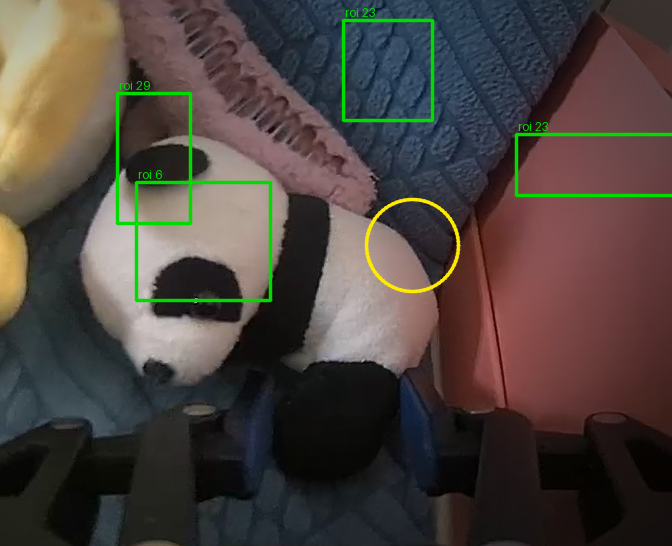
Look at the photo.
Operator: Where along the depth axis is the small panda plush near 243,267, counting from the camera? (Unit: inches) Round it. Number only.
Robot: 5
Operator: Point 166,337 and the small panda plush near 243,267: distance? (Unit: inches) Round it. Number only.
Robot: 1
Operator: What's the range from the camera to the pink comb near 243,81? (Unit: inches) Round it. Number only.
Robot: 6
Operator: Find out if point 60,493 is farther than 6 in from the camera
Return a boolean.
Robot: false
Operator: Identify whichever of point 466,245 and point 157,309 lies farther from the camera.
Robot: point 466,245
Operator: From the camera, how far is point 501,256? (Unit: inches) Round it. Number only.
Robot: 7
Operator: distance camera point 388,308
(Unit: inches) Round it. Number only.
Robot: 6
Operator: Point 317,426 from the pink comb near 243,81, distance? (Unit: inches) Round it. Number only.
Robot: 4
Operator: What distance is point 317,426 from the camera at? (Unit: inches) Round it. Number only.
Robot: 5
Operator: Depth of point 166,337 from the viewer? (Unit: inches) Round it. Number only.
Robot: 5
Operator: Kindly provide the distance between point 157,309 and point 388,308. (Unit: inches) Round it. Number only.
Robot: 2
